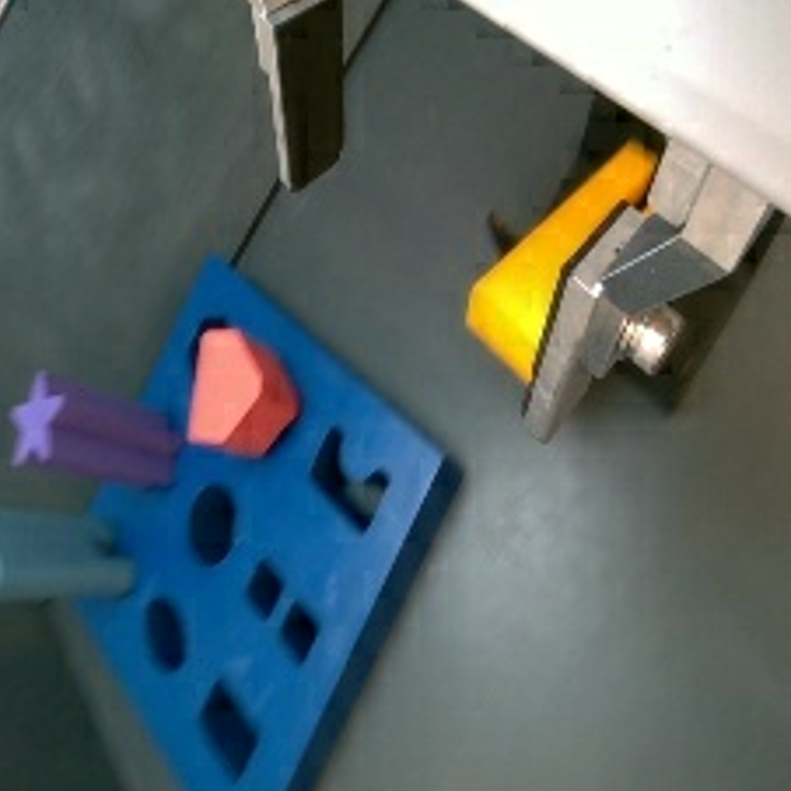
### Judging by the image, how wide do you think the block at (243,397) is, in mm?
Something like 62 millimetres.

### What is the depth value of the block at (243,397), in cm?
The block at (243,397) sits about 32.6 centimetres away.

